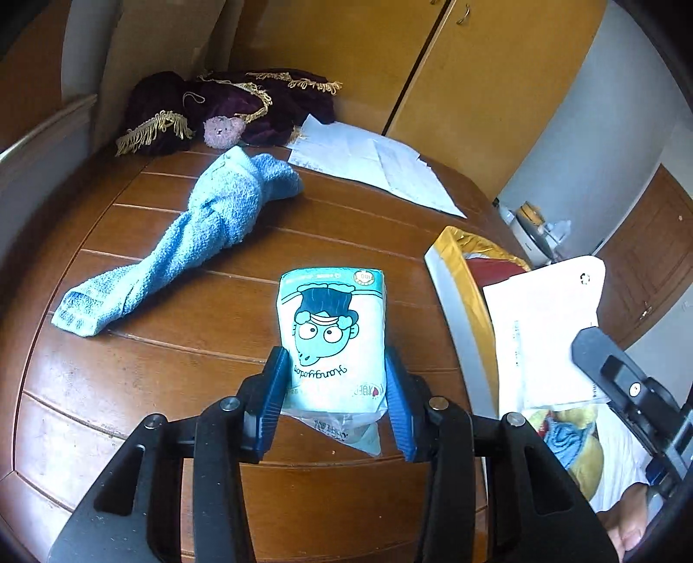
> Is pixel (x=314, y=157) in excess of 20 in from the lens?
No
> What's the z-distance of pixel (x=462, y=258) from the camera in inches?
8.5
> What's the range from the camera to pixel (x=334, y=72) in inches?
17.5
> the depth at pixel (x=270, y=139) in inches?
13.0
